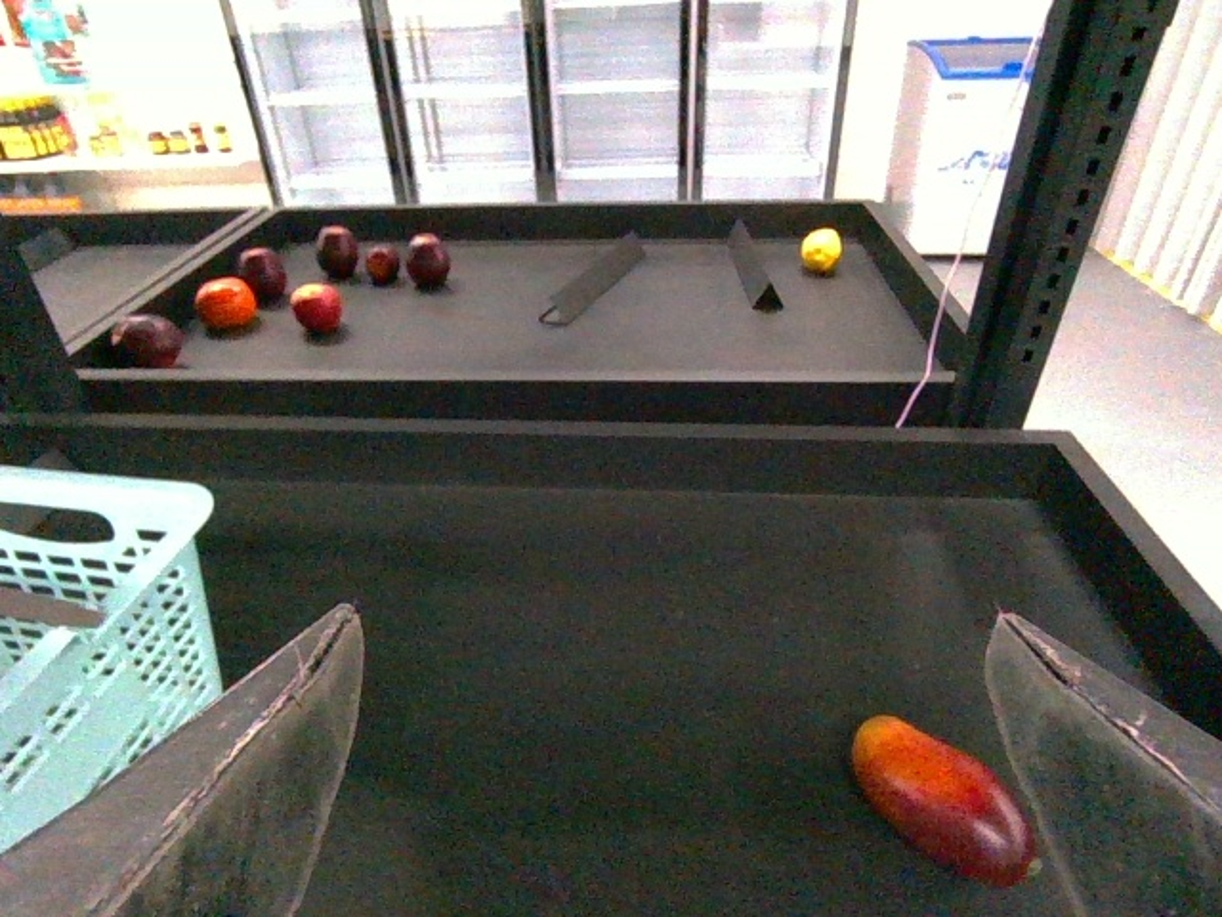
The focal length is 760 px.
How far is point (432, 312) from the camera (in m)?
1.234
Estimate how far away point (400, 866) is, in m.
0.485
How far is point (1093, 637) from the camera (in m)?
0.636
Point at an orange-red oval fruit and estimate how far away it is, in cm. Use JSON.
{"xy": [940, 795], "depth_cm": 46.7}
